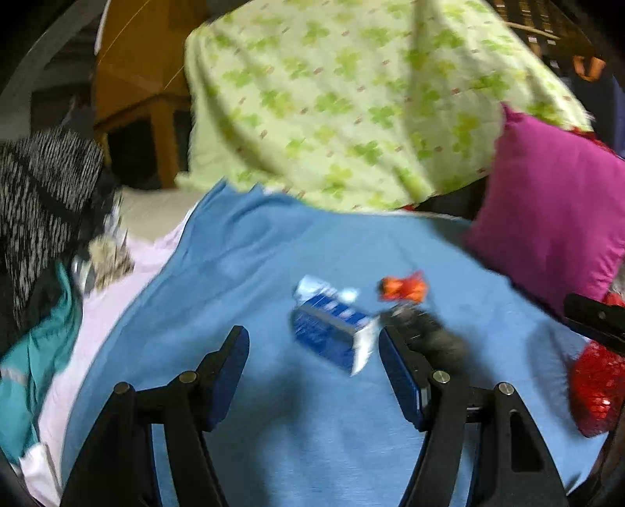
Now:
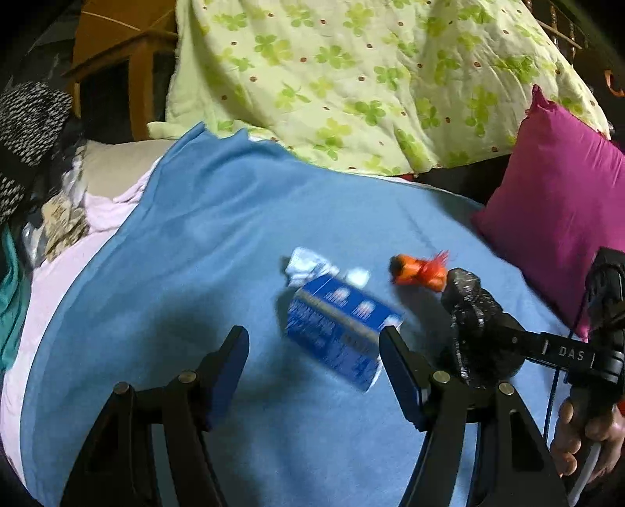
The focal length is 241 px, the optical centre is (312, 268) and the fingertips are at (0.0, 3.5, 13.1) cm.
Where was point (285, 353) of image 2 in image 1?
[294, 352]
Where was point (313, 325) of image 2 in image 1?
[312, 328]
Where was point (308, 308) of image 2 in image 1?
[308, 316]
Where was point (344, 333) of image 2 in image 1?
[333, 331]
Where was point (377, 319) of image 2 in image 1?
[355, 319]
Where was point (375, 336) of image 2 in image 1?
[353, 330]
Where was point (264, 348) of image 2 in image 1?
[279, 349]
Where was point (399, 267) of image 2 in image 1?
[383, 287]
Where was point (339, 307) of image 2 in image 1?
[329, 313]
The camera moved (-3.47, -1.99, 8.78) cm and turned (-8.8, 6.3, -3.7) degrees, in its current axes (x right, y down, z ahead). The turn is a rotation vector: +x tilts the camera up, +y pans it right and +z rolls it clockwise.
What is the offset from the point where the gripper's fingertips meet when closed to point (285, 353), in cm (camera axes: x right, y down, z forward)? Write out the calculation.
In image 1: (294, 352)
Lens distortion: small
Without the rotation = (294, 352) rotated by (8.8, -6.3, 3.7) degrees = (264, 311)
Disparity in y = 311 - 353 = -42 px
Pixels from centre = 311 - 268 = 43 px
Depth = (focal length × move down - pixels from centre × move ahead) / disparity = (241 × (-1.99) - 43 × 8.78) / (-42) = (-479.59 - 377.54) / (-42) = -857.13 / (-42) = 20.4 cm
Right of the camera ≈ -2.4 cm
Down from the camera ≈ 7.6 cm
From the fingertips = (right, down, depth) - fingertips = (-2.4, 7.6, 20.4) - (0.0, 3.5, 13.1) = (-2.4, 4.1, 7.3) cm
Would the fingertips close on that exact spot? no
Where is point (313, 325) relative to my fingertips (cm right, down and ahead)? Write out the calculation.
In image 1: (312, 328)
Lens distortion: small
Without the rotation = (312, 328) rotated by (8.8, -6.3, 3.7) degrees = (283, 289)
Disparity in y = 289 - 325 = -36 px
Pixels from centre = 289 - 268 = 21 px
Depth = (focal length × move down - pixels from centre × move ahead) / disparity = (241 × (-1.99) - 21 × 8.78) / (-36) = (-479.59 - 184.38) / (-36) = -663.97 / (-36) = 18.4 cm
Right of the camera = (x - centre x) × depth / focal length = (313 - 312) × 18.4 / 241 = 0.1 cm
Down from the camera = (y - centre y) × depth / focal length = (325 - 268) × 18.4 / 241 = 4.4 cm
From the fingertips = (right, down, depth) - fingertips = (0.1, 4.4, 18.4) - (0.0, 3.5, 13.1) = (0.1, 0.9, 5.3) cm
Would the fingertips close on that exact spot? no
